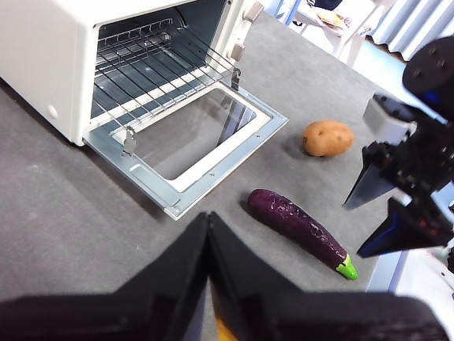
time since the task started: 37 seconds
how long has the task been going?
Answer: 37 seconds
left or right of the jaws: the eggplant at (299,228)
Answer: right
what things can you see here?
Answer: toaster oven, eggplant, potato, black gripper parts
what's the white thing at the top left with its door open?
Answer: a toaster oven
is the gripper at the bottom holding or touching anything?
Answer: it doesn't look like it's clearly holding anything.
Please estimate how far the eggplant at (299,228) lies ahead of the gripper tips along its pointing axis.
Answer: 0.300m
